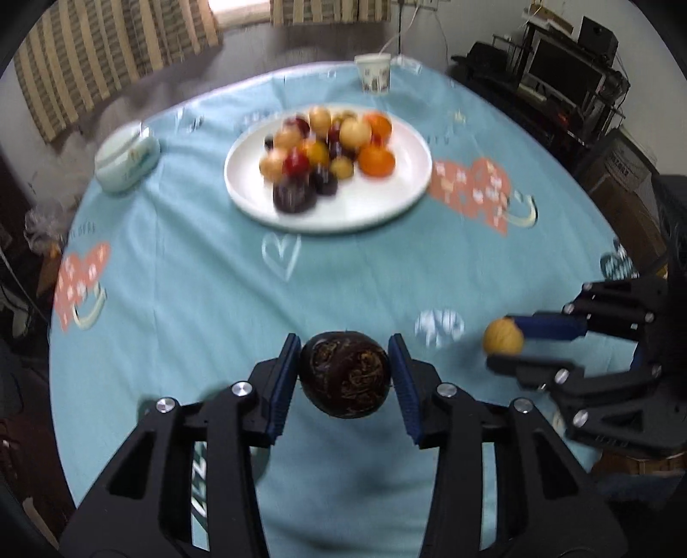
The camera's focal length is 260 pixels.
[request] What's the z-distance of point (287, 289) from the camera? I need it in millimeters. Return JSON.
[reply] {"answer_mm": 238}
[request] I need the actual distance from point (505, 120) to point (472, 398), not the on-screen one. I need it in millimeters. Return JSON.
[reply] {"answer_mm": 561}
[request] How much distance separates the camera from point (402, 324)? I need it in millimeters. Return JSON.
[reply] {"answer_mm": 223}
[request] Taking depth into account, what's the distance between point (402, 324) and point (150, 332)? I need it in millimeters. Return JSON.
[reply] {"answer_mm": 250}
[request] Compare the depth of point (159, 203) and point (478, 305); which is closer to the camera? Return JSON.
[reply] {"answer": "point (478, 305)"}
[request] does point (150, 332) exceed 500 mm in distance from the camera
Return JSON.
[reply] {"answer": false}
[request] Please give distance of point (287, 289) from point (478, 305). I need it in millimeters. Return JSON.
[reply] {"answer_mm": 183}
